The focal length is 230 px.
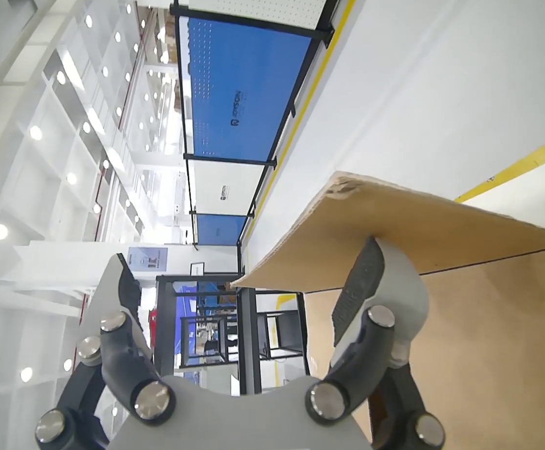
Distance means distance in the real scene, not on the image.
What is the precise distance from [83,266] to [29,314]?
1418mm

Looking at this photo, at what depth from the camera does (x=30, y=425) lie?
10.188 ft

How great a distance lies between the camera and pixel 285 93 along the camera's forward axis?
223.3 centimetres

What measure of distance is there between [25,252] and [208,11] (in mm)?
4089

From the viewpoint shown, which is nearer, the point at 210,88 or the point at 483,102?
the point at 483,102

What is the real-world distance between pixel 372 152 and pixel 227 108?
1.51 metres

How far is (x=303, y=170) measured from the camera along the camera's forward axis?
216.5 centimetres

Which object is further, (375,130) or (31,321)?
(31,321)

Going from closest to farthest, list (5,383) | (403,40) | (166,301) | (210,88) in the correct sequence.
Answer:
(166,301), (403,40), (210,88), (5,383)

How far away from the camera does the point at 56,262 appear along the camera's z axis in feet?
10.52

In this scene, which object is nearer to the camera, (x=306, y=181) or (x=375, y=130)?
(x=375, y=130)

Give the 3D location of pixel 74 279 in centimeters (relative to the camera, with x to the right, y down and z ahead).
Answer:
(-296.0, 83.4, 320.7)

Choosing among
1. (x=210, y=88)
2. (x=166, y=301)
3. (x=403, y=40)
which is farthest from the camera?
(x=210, y=88)

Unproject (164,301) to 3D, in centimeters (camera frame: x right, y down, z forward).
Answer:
(-37.0, 27.1, 77.0)

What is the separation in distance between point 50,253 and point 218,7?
12.999 feet

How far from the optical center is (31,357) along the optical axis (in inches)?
131.97

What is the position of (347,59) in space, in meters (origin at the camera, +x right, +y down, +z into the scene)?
(0.500, -1.093, 1.580)

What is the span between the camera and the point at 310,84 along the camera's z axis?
2.06m

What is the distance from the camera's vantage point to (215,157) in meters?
2.73

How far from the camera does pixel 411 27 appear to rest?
109.8 centimetres

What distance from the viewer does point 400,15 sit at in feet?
3.79

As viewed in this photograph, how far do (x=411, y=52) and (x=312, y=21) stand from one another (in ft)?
3.22

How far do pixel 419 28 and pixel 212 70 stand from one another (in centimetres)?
150.1
